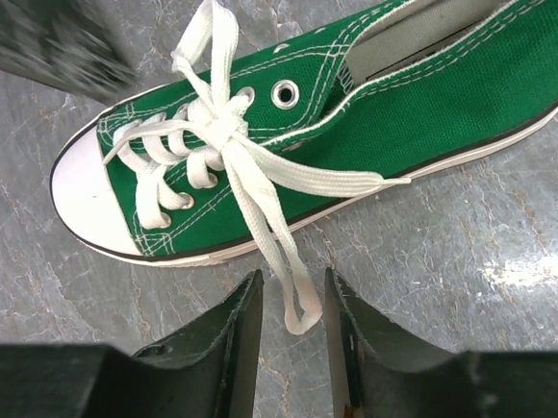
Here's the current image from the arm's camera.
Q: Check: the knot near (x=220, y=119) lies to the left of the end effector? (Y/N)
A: Y.
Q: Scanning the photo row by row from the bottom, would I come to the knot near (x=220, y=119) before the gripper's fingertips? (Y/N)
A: N.
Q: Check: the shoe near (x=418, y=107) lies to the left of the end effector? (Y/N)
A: N.
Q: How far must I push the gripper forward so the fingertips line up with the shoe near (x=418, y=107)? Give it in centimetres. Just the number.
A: 3.9
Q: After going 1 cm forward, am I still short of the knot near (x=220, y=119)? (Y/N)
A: Y.
